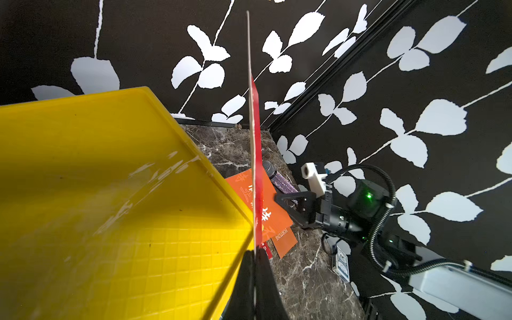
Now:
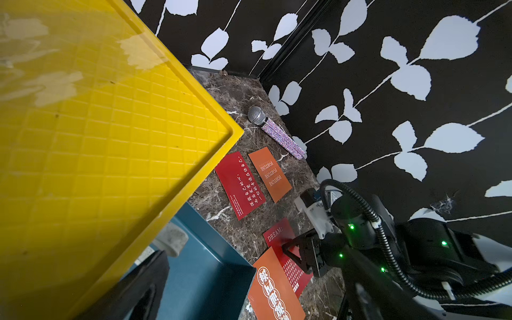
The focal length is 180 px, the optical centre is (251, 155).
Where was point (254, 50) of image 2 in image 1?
[266, 108]
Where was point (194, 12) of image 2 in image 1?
[220, 85]
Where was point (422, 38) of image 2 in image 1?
[416, 113]
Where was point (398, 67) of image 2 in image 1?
[396, 135]
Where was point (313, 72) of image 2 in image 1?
[319, 129]
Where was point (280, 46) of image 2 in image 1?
[289, 104]
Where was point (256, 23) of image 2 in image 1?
[270, 90]
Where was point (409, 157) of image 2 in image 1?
[411, 220]
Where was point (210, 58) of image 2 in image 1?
[228, 115]
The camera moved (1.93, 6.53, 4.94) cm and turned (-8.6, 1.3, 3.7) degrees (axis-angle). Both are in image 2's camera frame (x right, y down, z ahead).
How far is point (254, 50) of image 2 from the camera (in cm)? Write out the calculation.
Same point in image 1: (266, 108)
Lens distortion: small, but non-square pixels can throw off triangulation
Depth by eye ≈ 63.6 cm
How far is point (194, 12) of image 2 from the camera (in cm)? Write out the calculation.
Same point in image 1: (220, 85)
Lens distortion: small, but non-square pixels can throw off triangulation
Depth by eye ≈ 42.6 cm
